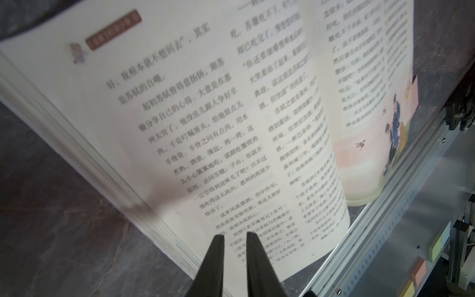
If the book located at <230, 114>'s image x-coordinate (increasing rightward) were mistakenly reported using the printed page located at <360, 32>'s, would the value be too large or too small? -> too large
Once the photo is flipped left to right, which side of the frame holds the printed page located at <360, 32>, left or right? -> left
